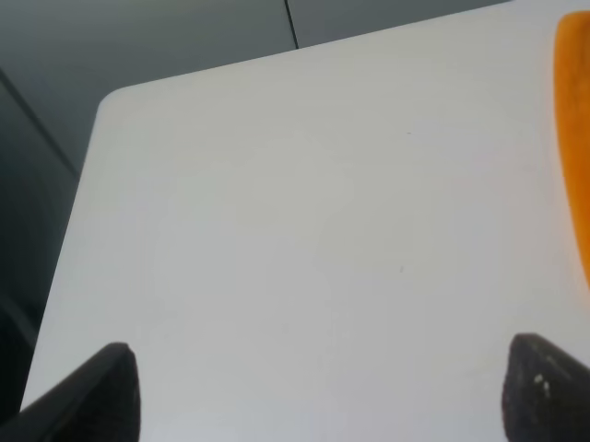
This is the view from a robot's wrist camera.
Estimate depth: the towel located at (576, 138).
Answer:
45.6 centimeters
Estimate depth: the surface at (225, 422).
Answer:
39.0 centimeters
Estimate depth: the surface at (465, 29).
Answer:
62.7 centimeters
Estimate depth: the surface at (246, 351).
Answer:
42.2 centimeters
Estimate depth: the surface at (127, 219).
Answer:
53.5 centimeters
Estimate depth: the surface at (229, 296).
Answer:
45.7 centimeters
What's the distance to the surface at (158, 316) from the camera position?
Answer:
45.8 centimeters
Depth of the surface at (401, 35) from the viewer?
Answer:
64.2 centimeters
